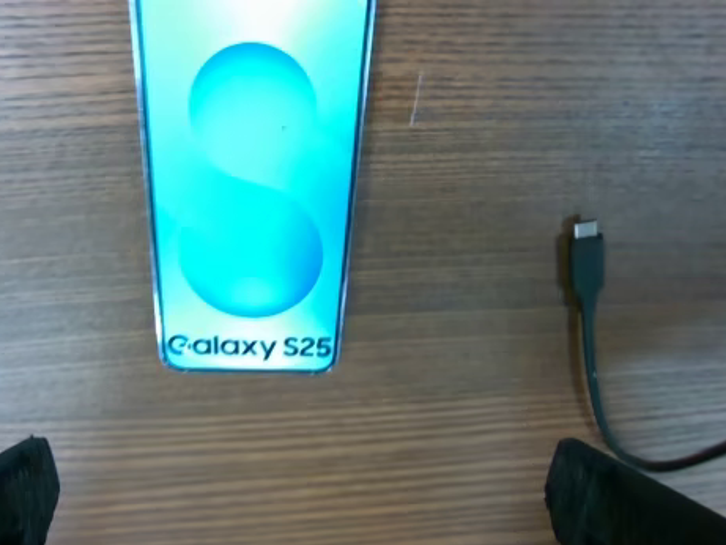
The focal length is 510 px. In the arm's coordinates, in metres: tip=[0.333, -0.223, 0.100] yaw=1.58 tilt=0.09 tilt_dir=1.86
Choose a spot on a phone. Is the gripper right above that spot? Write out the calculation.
Phone: pixel (252, 65)
Going straight down, the gripper lands at: (282, 259)
Offset right in the image: about -0.008 m
Offset up in the image: about 0.066 m
Image right, in the arm's axes = (cos(yaw), sin(yaw)) = (cos(1.58), sin(1.58)) = (-0.009, 1.000)
Image up, in the arm's axes = (-sin(yaw), cos(yaw)) = (-1.000, -0.009)
Move = offset right * image right + offset up * image up = -0.008 * (-0.009, 1.000) + 0.066 * (-1.000, -0.009) = (-0.066, -0.009) m
Goal = tip + move = (0.333, -0.223) + (-0.066, -0.009) = (0.267, -0.232) m
Length of the move = sqrt((-0.066)^2 + (-0.009)^2) = 0.067 m
Lined up (within 0.02 m)? 0.067 >= 0.02, so no
